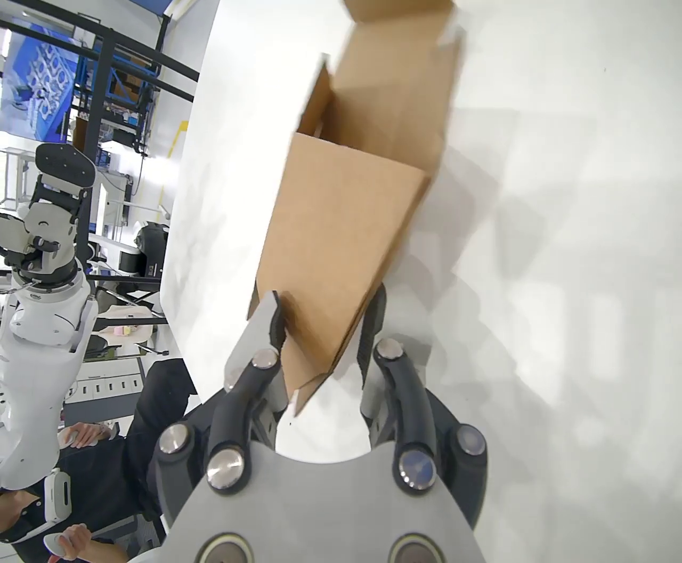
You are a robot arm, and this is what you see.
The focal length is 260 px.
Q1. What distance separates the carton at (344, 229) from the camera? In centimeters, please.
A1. 10.9 centimeters

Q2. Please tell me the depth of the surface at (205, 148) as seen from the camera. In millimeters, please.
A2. 392 millimeters

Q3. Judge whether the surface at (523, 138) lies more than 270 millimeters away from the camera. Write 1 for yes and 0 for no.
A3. 0

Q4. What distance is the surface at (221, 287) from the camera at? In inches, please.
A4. 12.7 inches

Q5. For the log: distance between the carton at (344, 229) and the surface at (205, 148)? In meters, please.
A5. 0.392 meters

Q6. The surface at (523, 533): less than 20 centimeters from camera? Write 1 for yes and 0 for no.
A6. 1

